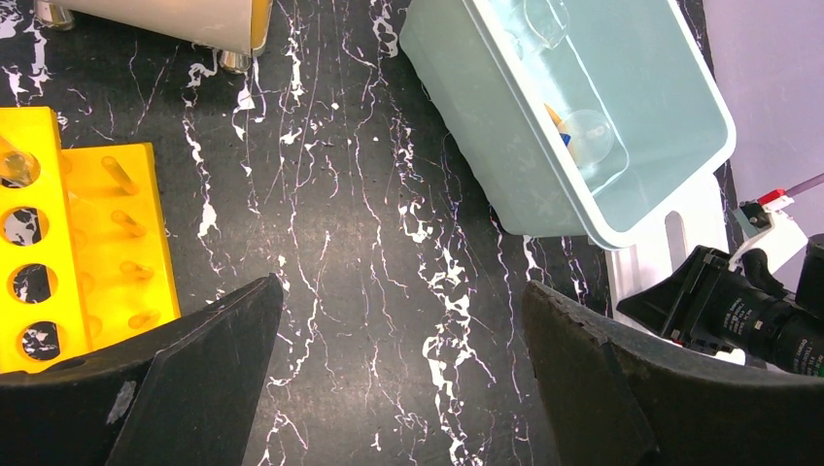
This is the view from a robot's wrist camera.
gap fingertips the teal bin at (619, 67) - 16.5 inches.
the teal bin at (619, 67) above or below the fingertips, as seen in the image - Above.
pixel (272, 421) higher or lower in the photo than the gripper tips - Lower.
